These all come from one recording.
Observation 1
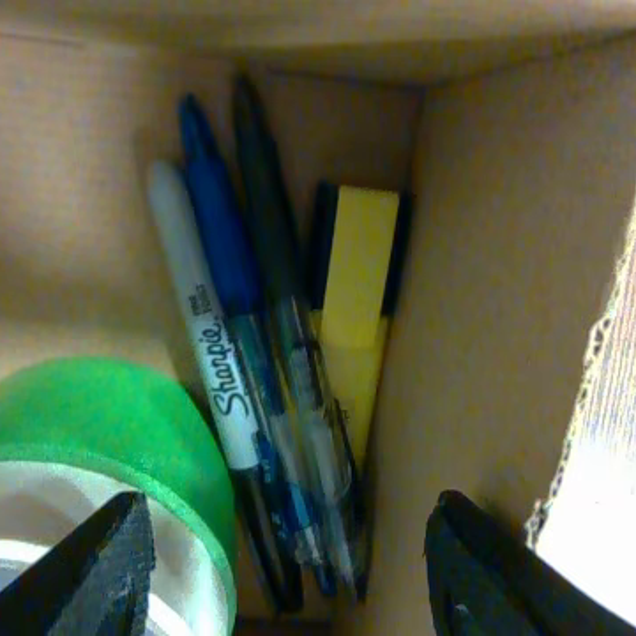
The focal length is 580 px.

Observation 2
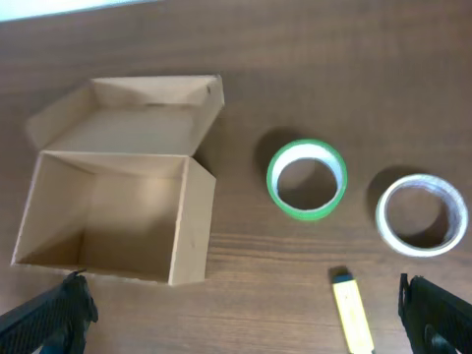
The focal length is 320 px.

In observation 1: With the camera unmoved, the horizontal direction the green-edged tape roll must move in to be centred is right.
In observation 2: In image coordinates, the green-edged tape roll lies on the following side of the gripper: right.
